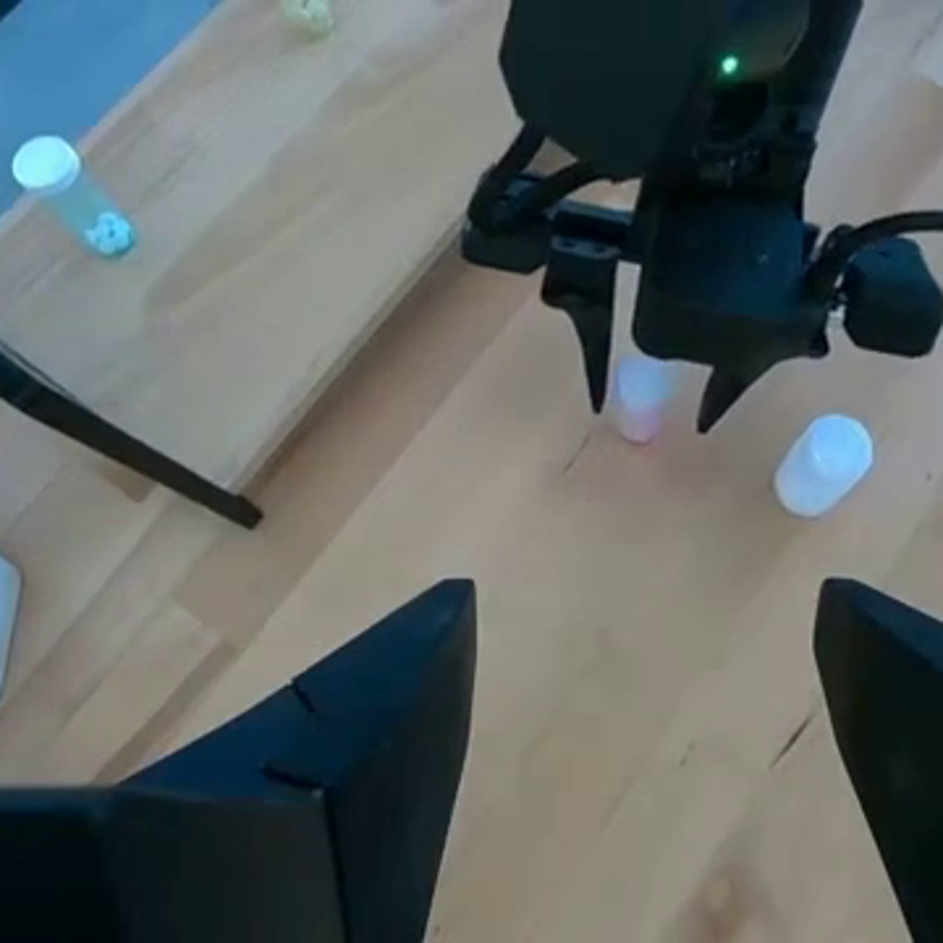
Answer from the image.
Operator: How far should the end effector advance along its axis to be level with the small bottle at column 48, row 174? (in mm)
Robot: Approximately 297 millimetres.
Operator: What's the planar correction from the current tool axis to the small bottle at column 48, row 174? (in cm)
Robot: 24.0 centimetres to the left, 5.6 centimetres up.
